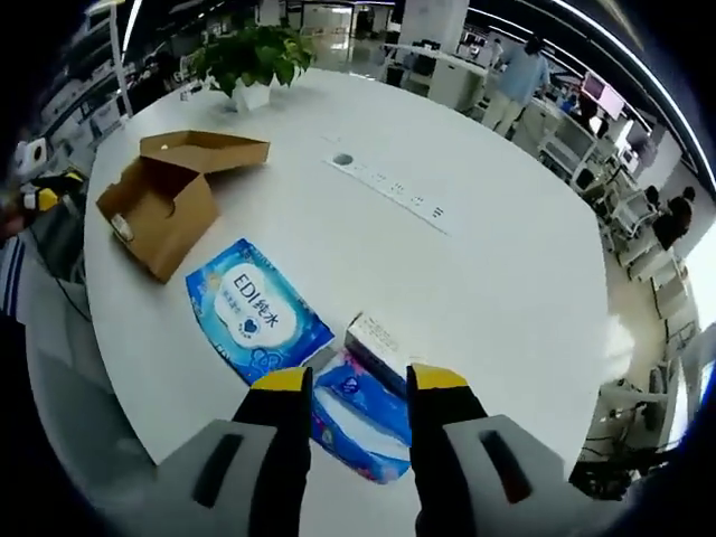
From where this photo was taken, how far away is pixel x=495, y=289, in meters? 0.323 m
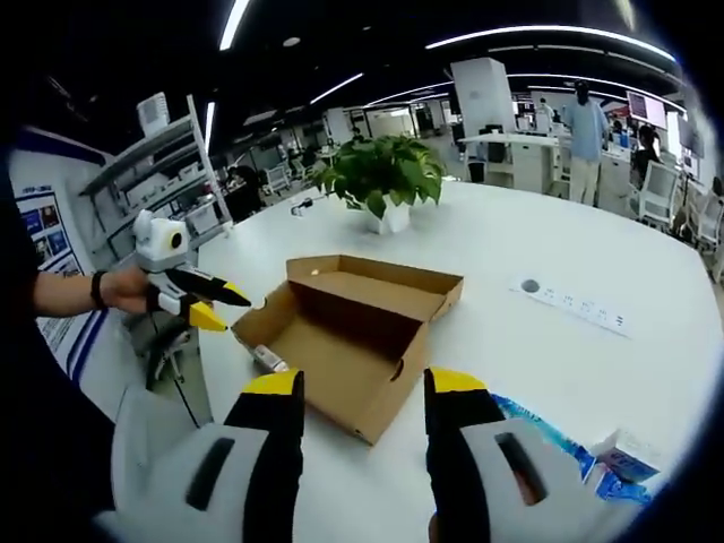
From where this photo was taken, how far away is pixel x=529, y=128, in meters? 3.335 m
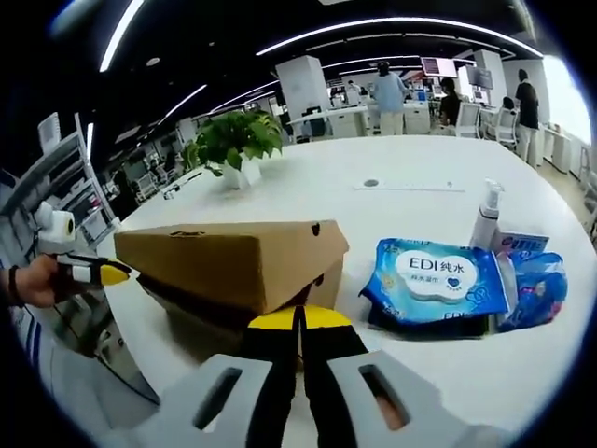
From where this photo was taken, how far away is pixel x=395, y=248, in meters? 0.233 m
